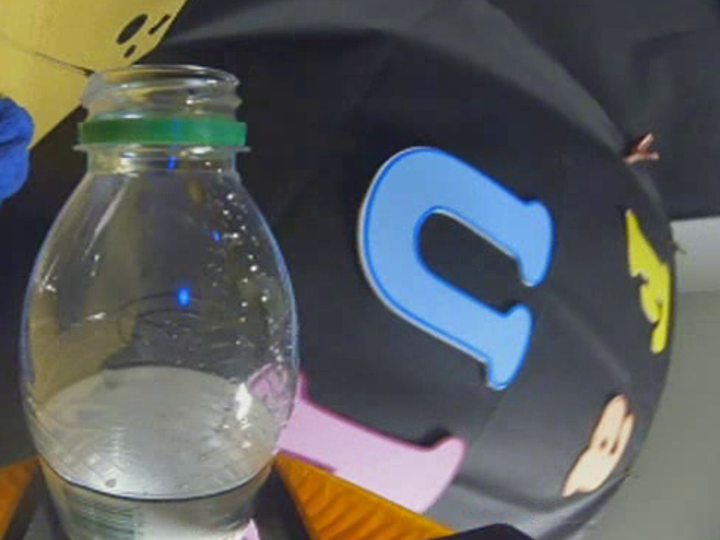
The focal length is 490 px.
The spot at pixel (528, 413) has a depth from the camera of 61.6 centimetres.
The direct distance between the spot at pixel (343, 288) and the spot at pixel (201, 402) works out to 45.6 centimetres.
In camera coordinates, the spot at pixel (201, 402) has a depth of 8.3 centimetres.
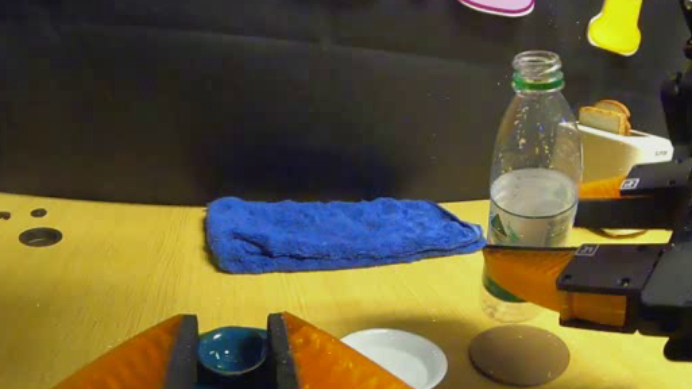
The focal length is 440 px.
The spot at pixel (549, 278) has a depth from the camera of 23.7 centimetres.
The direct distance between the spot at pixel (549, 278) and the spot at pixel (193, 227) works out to 44.2 centimetres.
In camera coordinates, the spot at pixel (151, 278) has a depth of 40.9 centimetres.
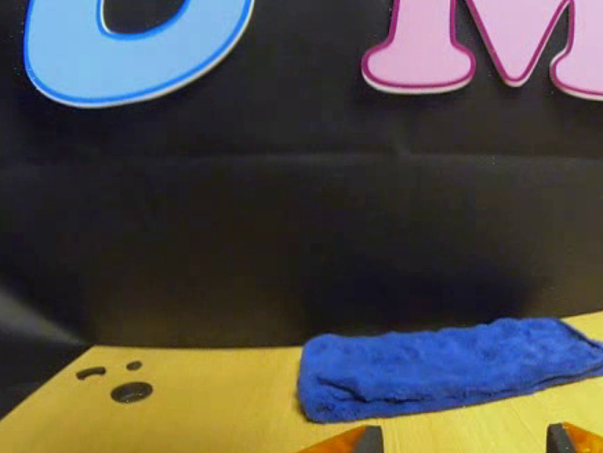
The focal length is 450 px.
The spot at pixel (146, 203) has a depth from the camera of 49.4 centimetres.
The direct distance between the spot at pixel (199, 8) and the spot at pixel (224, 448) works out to 47.6 centimetres.
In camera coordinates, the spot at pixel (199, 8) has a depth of 40.4 centimetres.
